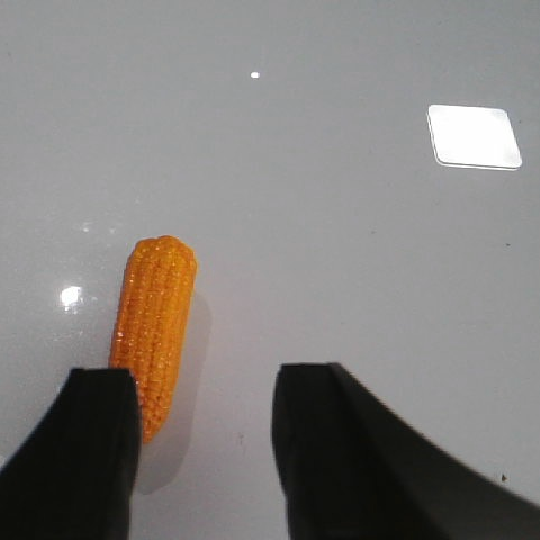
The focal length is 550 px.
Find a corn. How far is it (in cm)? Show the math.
Location: (160, 272)
Opposite edges: (113, 331), (182, 344)
Apparent size = sqrt((182 - 113)^2 + (344 - 331)^2) = 70 px
True size ≈ 4.2 cm
Distance from the camera = focal length * true size / apparent size = 550 * 4.2 / 70 = 33.0 cm
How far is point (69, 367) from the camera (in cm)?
35.6
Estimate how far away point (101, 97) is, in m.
0.506
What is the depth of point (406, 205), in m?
0.438
